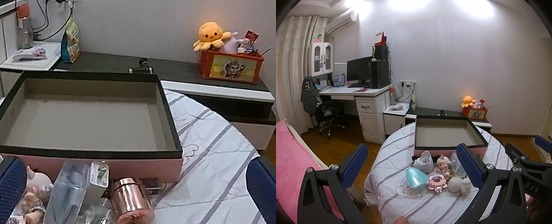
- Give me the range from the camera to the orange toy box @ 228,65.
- Approx. 1328 mm.
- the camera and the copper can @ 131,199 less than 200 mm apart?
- No.
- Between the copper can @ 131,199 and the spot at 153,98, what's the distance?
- Approx. 283 mm.
